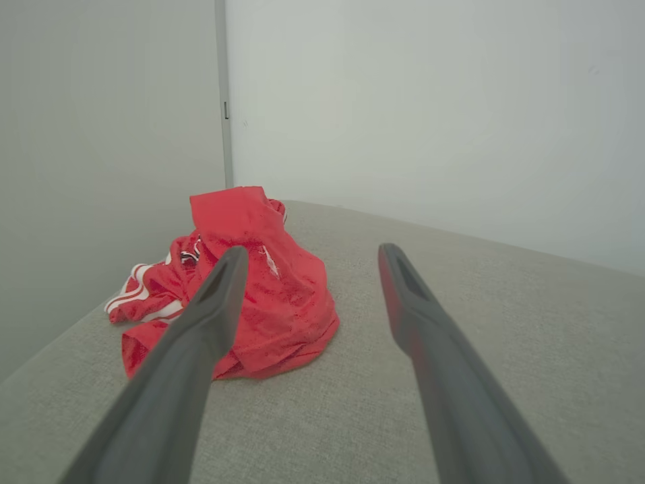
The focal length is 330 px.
* **closest to lens, the spot at (131, 203) or the garment at (275, 296):** The garment at (275, 296).
* **the spot at (267, 291) distance from viewpoint:** 0.25 m.
* **closer to viewer the spot at (235, 394) vs the spot at (168, 365):** The spot at (168, 365).
* **the spot at (176, 57)-the spot at (60, 137) closer to camera:** The spot at (60, 137).
* **distance the spot at (267, 291) to the spot at (235, 394):** 0.08 m.
* **estimated depth of the spot at (220, 49):** 0.65 m.
* **Euclidean the spot at (168, 365)–the garment at (275, 296):** 0.19 m.
